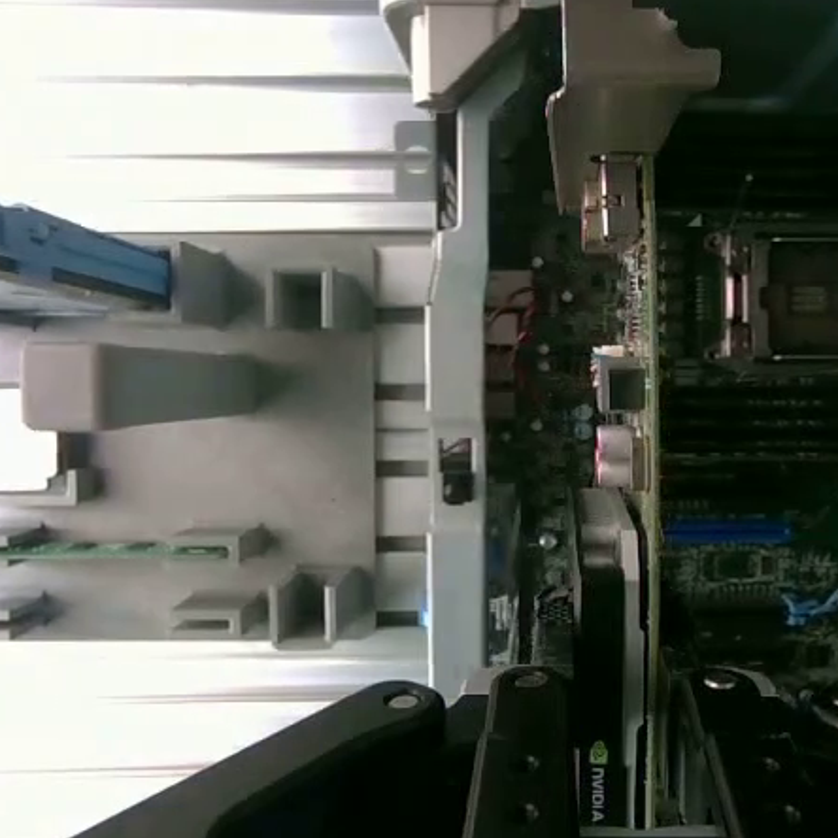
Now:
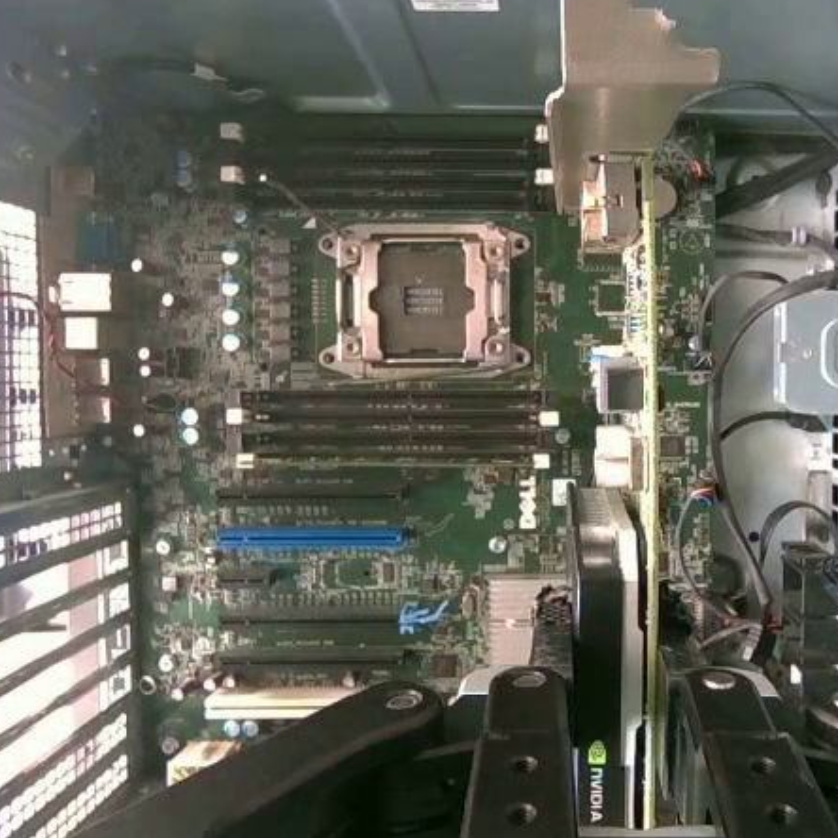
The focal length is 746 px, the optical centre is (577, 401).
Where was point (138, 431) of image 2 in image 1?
[536, 426]
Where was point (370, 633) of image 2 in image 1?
[748, 625]
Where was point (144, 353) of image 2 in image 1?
[544, 349]
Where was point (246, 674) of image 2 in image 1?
hidden
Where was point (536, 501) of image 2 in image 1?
out of view
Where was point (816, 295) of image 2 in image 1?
out of view
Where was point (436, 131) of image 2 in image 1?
[821, 133]
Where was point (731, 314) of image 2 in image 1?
out of view
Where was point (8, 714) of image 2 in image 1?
hidden
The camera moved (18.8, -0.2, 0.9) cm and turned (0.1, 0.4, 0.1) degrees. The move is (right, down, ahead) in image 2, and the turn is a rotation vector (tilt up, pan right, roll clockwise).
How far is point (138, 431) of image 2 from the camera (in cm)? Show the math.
Same point in image 1: (536, 426)
Lens distortion: small
Corrected for the turn = (536, 426) rotated by (-0.1, -0.4, -0.1) degrees = (531, 427)
Disparity in x = 531 − 138 = 393 px
Pixels from centre = 531 − 577 = -46 px
Depth = (focal length × move right − pixels from centre × move ahead) / disparity = (746 × 18.8 − (-46) × 0.9) / 393 = (14024.8 − (-41.4)) / 393 = 14066.2 / 393 = 35.8 cm
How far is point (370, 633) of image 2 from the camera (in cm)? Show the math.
Same point in image 1: (748, 625)
Lens distortion: small
Corrected for the turn = (748, 625) rotated by (-0.1, -0.4, -0.1) degrees = (743, 626)
Disparity in x = 743 − 370 = 373 px
Pixels from centre = 743 − 577 = 166 px
Depth = (focal length × move right − pixels from centre × move ahead) / disparity = (746 × 18.8 − 166 × 0.9) / 373 = (14024.8 − 149.4) / 373 = 13875.4 / 373 = 37.2 cm
